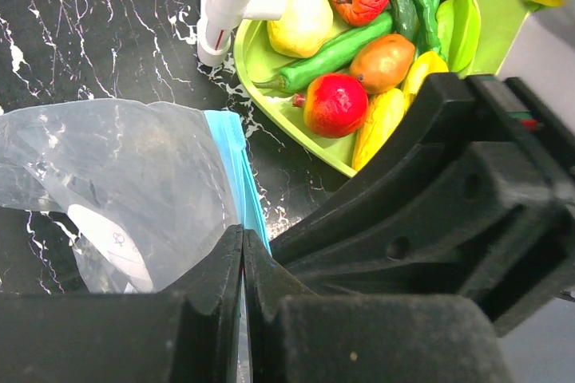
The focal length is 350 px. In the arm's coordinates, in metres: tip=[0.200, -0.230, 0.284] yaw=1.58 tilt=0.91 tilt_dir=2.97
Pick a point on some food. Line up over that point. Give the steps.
Food: at (336, 104)
Where the gripper would land: (194, 213)
Gap right in the image ~ 0.148 m
Gap up in the image ~ 0.120 m
Image right, in the arm's axes = (cos(yaw), sin(yaw)) = (cos(1.58), sin(1.58)) = (-0.009, 1.000)
Image up, in the arm's axes = (-sin(yaw), cos(yaw)) = (-1.000, -0.009)
Move = gap right * image right + gap up * image up = 0.148 * (-0.009, 1.000) + 0.120 * (-1.000, -0.009) = (-0.121, 0.147) m
Target = tip + move = (0.200, -0.230) + (-0.121, 0.147) = (0.079, -0.083) m
Distance to move = sqrt((-0.121)**2 + 0.147**2) = 0.190 m
Lined up to begin with (within 0.02 m)? 0.190 >= 0.02, so no
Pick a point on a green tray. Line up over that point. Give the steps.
Green tray: at (259, 68)
Where the gripper would land: (194, 213)
Gap right in the image ~ 0.078 m
Gap up in the image ~ 0.175 m
Image right, in the arm's axes = (cos(yaw), sin(yaw)) = (cos(1.58), sin(1.58)) = (-0.009, 1.000)
Image up, in the arm's axes = (-sin(yaw), cos(yaw)) = (-1.000, -0.009)
Move = gap right * image right + gap up * image up = 0.078 * (-0.009, 1.000) + 0.175 * (-1.000, -0.009) = (-0.176, 0.076) m
Target = tip + move = (0.200, -0.230) + (-0.176, 0.076) = (0.024, -0.154) m
Distance to move = sqrt((-0.176)**2 + 0.076**2) = 0.192 m
Lined up to begin with (within 0.02 m)? 0.192 >= 0.02, so no
